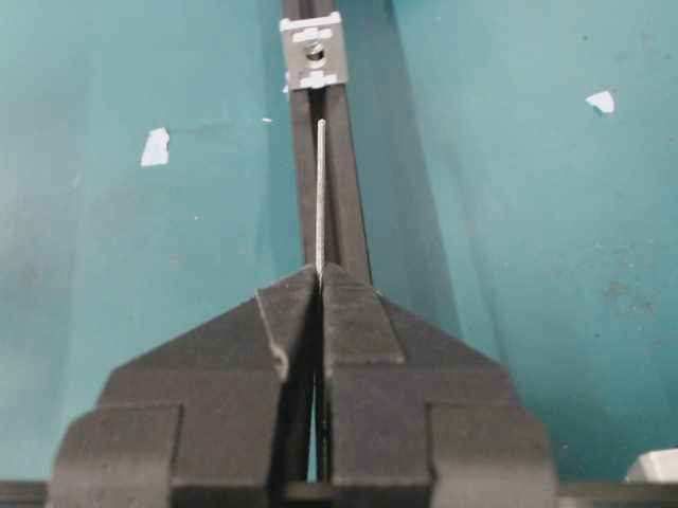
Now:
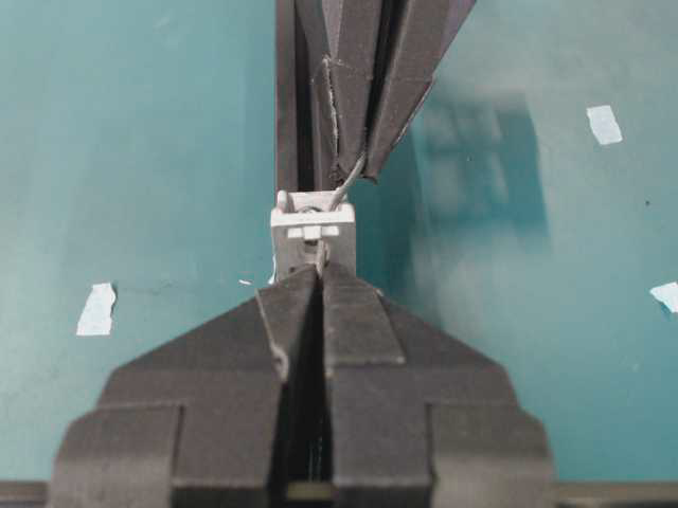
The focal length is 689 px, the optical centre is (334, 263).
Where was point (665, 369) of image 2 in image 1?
[599, 153]
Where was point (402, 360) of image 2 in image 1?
on the gripper
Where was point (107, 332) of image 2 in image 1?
[165, 162]
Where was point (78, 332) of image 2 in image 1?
[142, 163]
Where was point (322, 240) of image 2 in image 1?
[321, 43]
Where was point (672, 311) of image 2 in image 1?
[605, 113]
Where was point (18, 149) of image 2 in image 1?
[80, 43]
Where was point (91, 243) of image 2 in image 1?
[146, 104]
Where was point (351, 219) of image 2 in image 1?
[340, 22]
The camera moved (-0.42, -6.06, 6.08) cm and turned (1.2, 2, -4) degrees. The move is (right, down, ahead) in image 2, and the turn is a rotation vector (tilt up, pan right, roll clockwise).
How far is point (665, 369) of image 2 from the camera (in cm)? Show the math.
Match in image 1: (599, 153)
Lens distortion: small
Corrected for the turn = (599, 153) rotated by (-1.2, -2, 4) degrees = (577, 187)
Shift in y = 187 - 369 = -182 px
Pixels from centre = 187 - 263 = -76 px
Depth = (focal length × move down - pixels from centre × move ahead) / shift = (689 × (-6.06) - (-76) × 6.08) / (-182) = (-4175.34 - (-462.08)) / (-182) = -3713.26 / (-182) = 20.4 cm
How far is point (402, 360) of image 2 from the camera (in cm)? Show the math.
Match in image 1: it moves with the camera, so can't triangulate
Estimated depth ≈ 8.7 cm
